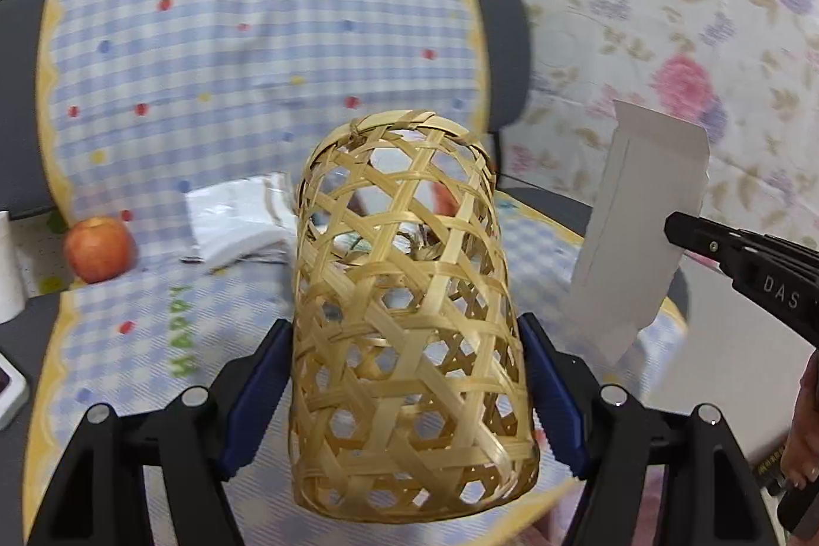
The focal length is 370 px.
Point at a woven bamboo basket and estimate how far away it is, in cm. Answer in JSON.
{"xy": [412, 417], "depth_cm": 7.6}
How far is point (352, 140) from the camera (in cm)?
13.8
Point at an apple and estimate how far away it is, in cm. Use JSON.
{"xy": [97, 246], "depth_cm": 26.8}
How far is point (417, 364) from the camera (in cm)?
8.1
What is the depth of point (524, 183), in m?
0.708
